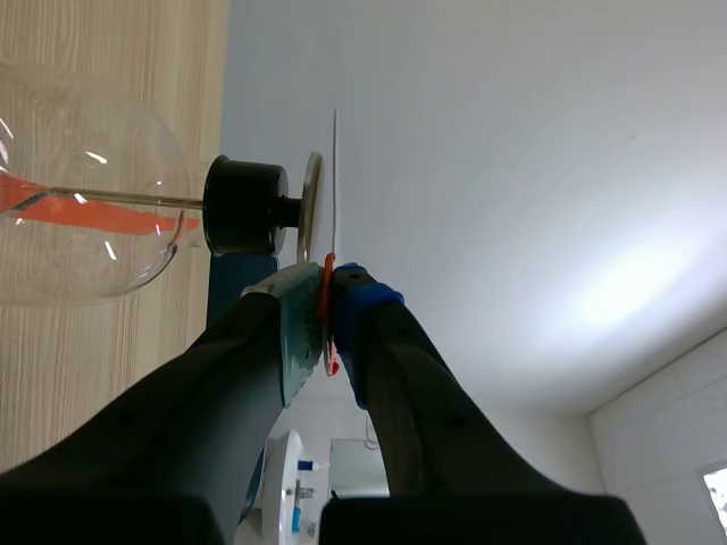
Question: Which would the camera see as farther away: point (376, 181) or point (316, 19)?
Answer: Point (376, 181).

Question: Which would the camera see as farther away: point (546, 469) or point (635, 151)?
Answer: Point (546, 469).

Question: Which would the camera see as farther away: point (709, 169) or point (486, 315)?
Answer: Point (486, 315).

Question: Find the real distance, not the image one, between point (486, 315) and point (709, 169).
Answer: Approx. 89.1 centimeters.

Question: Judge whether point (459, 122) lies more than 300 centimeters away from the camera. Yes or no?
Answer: No.

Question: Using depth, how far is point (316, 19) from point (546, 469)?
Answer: Approx. 259.2 centimeters.

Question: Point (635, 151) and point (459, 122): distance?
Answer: Approx. 46.9 centimeters.

